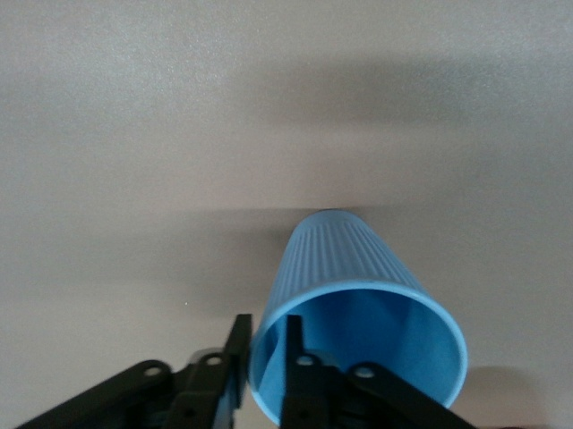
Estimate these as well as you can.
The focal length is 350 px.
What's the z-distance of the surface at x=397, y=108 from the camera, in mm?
197 millimetres
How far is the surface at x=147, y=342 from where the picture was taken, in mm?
259 millimetres
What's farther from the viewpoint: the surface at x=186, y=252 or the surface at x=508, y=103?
the surface at x=186, y=252
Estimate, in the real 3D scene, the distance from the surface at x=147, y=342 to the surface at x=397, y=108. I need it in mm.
238 millimetres
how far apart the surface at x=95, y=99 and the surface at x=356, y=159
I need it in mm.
154 millimetres
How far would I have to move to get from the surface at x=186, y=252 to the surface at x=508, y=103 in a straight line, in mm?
215 millimetres
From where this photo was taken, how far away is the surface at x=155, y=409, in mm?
106 millimetres
